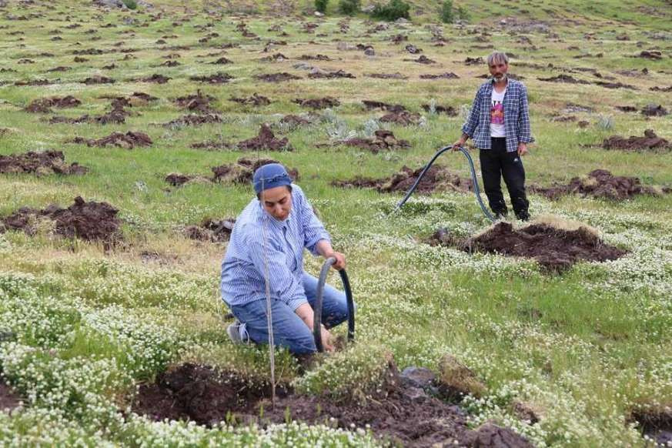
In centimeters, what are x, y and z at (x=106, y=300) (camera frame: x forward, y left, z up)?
(875, 310, -103)

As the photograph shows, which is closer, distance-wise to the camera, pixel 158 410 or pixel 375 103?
pixel 158 410

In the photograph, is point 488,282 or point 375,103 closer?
point 488,282

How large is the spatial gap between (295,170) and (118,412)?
1298 centimetres

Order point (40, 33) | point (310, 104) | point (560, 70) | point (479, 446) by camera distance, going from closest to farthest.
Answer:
point (479, 446) < point (310, 104) < point (560, 70) < point (40, 33)

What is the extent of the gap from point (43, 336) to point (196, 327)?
65.0 inches

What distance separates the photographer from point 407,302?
925 centimetres

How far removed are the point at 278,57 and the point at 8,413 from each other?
152 ft

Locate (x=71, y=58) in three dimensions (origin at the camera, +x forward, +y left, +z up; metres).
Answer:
(51.91, 21.21, 13.29)

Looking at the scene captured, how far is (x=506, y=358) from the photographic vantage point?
7.51m

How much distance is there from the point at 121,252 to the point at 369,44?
53343mm

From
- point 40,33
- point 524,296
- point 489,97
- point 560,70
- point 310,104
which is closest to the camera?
point 524,296

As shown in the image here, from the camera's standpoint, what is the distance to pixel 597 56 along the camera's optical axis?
2213 inches

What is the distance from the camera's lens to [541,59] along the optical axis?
5444cm

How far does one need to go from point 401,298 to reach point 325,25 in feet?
235

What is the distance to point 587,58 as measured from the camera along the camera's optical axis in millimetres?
55062

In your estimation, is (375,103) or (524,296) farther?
(375,103)

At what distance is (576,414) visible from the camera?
6.04 metres

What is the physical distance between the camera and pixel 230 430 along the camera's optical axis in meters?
5.17

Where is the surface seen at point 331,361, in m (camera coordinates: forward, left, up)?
(6.41, 0.05, -1.36)

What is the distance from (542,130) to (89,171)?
694 inches

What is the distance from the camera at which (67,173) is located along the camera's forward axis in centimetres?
1747

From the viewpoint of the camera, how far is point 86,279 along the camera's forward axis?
9.36 m
